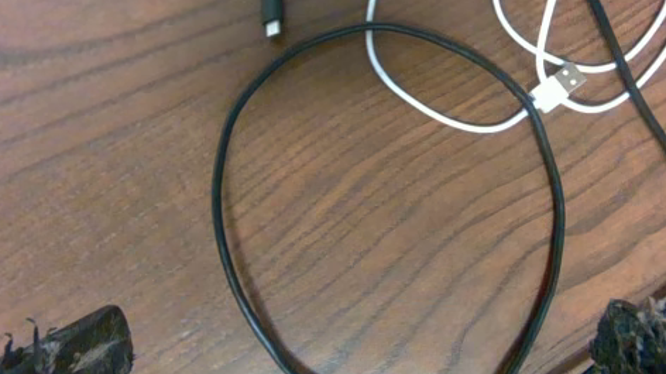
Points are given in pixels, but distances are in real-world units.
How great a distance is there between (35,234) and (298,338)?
136 mm

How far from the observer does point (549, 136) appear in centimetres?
22.7

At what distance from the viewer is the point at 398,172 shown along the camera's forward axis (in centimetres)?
22.7

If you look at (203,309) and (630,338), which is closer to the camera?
(630,338)

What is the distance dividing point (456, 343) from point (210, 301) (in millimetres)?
120

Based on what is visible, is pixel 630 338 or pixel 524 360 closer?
pixel 630 338

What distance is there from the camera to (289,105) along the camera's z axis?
0.231 m

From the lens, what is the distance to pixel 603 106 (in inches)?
8.92

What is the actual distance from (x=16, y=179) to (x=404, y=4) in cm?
21.2

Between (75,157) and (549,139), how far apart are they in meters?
0.237

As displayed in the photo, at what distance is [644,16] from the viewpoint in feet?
0.759

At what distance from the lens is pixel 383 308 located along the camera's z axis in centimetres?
22.1

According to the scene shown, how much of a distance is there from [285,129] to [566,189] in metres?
0.144

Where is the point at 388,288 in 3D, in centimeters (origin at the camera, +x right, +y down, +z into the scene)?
(2.7, 4.9, 22.2)

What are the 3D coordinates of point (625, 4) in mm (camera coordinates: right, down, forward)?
(155, -96, 232)

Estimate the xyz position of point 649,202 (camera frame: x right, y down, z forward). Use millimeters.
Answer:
(161, 8, 223)

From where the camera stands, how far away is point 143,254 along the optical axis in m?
0.226

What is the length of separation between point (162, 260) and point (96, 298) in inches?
1.41

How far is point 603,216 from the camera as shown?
223mm

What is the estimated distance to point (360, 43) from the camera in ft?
0.765
